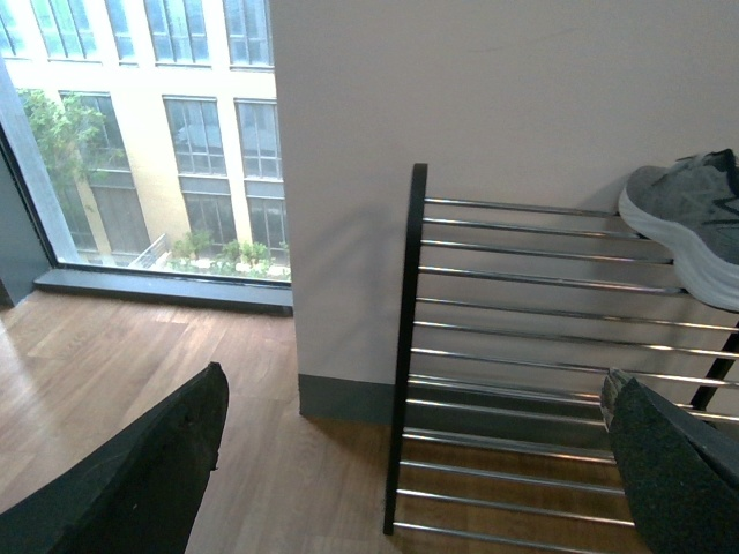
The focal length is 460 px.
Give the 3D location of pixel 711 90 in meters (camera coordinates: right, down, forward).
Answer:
(0.339, -0.191, 0.452)

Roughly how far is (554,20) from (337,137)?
252 millimetres

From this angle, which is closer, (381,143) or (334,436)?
(381,143)

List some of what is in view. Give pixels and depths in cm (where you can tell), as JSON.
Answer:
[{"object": "window", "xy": [140, 137]}, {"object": "wall", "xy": [486, 92], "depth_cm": 48.5}]

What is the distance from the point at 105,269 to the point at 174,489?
1530 millimetres

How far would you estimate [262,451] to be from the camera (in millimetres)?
805

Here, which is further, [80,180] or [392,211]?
[80,180]

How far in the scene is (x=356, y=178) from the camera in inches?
22.17

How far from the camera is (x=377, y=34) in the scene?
0.472 meters

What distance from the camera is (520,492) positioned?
2.354 ft

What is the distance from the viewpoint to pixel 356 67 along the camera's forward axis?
1.618ft

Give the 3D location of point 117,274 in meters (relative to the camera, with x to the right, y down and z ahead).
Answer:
(-0.755, -0.028, 1.373)

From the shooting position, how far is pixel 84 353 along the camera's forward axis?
3.583 feet

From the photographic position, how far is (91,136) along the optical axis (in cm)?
118.7

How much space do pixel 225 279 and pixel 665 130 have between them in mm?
1145

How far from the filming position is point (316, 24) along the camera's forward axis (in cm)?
47.8

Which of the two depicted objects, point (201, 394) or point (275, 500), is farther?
point (275, 500)

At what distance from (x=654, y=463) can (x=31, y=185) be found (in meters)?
1.604
